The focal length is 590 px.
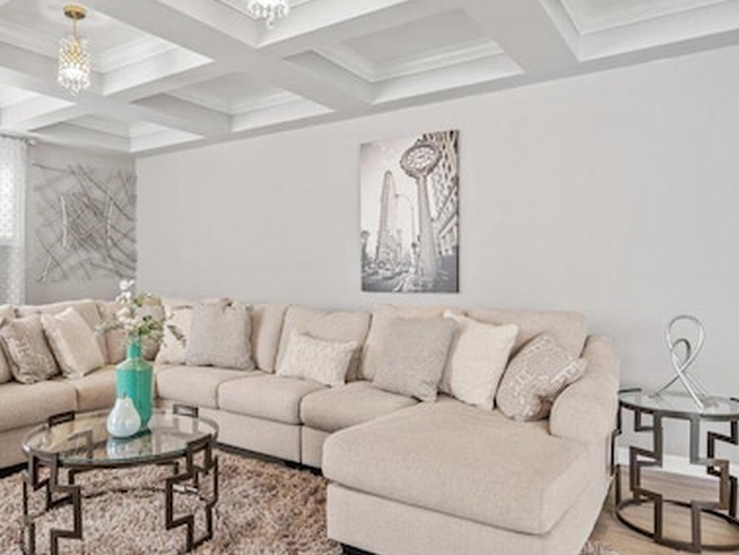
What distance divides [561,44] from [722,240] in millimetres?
1419

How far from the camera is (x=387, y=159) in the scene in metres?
4.56

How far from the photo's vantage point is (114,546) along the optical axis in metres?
2.40

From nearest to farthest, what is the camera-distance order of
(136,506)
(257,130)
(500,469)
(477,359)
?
(500,469), (136,506), (477,359), (257,130)

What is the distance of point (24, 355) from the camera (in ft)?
11.6

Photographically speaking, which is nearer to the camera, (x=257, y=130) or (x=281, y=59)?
(x=281, y=59)

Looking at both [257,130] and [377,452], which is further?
[257,130]

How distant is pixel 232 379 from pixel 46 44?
2448 mm

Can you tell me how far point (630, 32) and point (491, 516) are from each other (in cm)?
285

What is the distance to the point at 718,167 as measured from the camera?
3.59m

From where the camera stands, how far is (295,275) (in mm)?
5063

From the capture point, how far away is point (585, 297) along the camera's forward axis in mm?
3928

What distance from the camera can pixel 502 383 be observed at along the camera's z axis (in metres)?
3.13

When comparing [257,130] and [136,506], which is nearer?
[136,506]

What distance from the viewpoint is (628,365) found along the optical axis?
3.81m

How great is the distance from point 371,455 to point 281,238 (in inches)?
121

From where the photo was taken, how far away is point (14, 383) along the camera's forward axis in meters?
3.49

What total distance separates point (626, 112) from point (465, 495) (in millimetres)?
2704

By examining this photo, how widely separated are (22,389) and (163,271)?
271 cm

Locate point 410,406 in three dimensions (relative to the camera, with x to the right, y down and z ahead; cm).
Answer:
(21, 69, 321)

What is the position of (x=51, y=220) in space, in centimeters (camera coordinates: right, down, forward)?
(-305, -55, 534)

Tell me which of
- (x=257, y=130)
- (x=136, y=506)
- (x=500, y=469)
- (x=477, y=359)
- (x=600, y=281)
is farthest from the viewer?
(x=257, y=130)

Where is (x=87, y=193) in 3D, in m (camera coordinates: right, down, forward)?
(-2.86, -0.85, 5.67)
